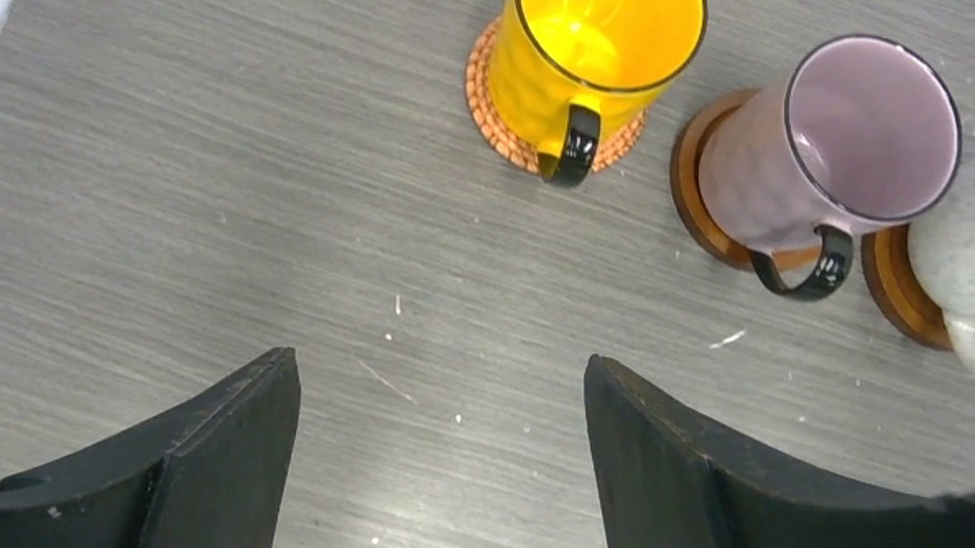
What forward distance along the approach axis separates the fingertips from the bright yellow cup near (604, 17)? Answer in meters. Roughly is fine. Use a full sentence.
To be level with the bright yellow cup near (604, 17), the gripper must still advance 0.25 m.

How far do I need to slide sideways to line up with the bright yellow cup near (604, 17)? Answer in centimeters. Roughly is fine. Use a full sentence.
The left/right gap between the gripper fingers and the bright yellow cup near (604, 17) measures 8 cm to the right.

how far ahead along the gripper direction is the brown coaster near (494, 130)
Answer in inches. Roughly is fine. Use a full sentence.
Along the tool axis, the brown coaster near (494, 130) sits beyond the tool tip by 8 in.

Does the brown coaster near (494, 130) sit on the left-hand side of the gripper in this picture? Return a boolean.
False

